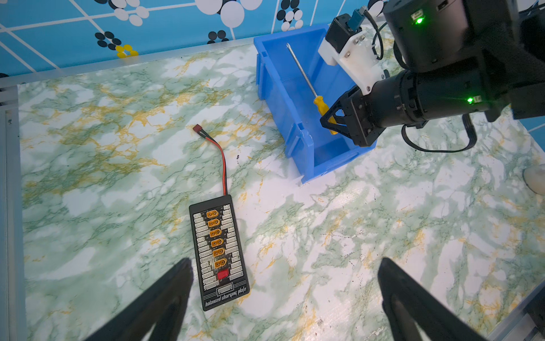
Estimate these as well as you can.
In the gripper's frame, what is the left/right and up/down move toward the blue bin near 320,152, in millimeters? The alignment correction needed for the blue bin near 320,152 in the gripper frame is 88 mm right and 77 mm down.
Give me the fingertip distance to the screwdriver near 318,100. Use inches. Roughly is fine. The screwdriver near 318,100 is 11 in away.
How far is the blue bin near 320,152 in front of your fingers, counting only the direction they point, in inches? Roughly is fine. 12 in or so.
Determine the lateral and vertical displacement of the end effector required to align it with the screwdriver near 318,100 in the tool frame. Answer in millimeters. It's 67 mm right and 29 mm up in the gripper's frame.
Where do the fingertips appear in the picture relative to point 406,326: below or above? The fingertips appear above point 406,326 in the picture.
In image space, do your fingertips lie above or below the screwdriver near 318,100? The fingertips appear below the screwdriver near 318,100 in the 2D image.
